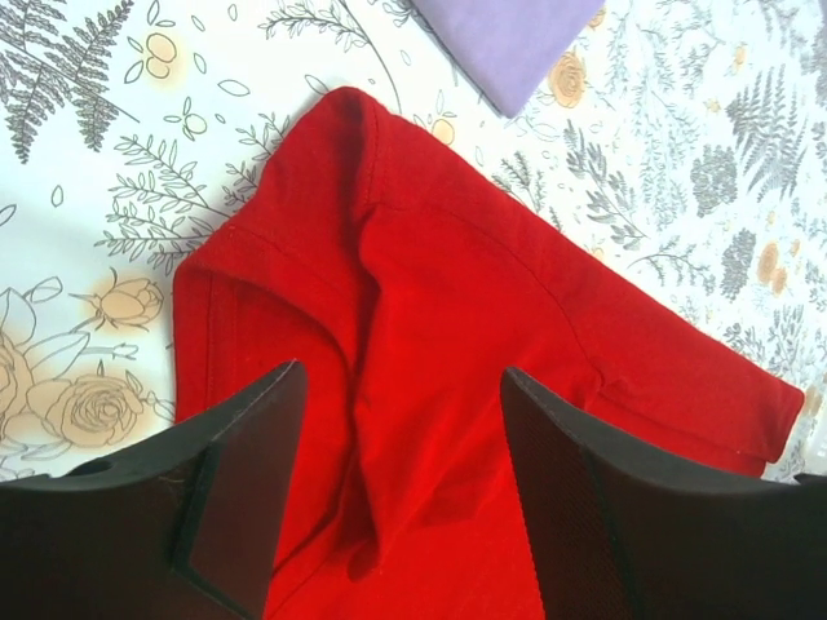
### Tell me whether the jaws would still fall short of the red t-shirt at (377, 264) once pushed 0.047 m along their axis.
yes

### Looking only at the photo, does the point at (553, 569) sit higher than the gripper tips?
No.

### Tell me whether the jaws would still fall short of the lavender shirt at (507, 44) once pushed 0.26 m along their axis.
no

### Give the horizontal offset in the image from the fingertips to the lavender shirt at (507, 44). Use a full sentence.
The horizontal offset in the image from the tool tip to the lavender shirt at (507, 44) is 0.05 m right.

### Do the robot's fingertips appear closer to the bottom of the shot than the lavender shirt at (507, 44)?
Yes.

